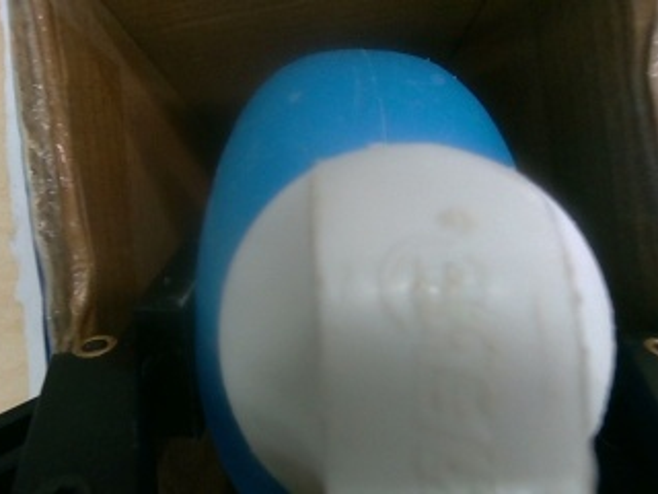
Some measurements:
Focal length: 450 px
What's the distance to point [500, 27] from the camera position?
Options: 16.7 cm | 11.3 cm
11.3 cm
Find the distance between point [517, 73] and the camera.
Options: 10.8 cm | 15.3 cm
10.8 cm
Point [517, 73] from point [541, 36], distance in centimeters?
1.2 cm
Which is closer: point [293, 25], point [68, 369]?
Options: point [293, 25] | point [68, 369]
point [68, 369]
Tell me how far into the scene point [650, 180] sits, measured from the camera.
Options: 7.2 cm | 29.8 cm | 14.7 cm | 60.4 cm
7.2 cm
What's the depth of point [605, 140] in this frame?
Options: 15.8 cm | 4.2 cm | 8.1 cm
8.1 cm
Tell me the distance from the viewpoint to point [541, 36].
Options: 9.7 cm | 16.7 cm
9.7 cm
